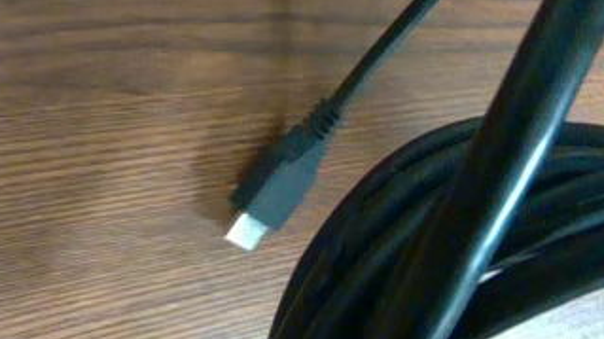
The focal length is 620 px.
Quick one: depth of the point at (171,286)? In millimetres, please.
About 187 millimetres
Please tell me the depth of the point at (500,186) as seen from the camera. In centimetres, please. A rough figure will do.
About 7 centimetres
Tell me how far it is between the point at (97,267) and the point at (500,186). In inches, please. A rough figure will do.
About 5 inches
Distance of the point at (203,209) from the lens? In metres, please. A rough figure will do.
About 0.19 metres
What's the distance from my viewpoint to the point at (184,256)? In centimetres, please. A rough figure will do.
About 19 centimetres
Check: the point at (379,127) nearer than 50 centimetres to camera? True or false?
True
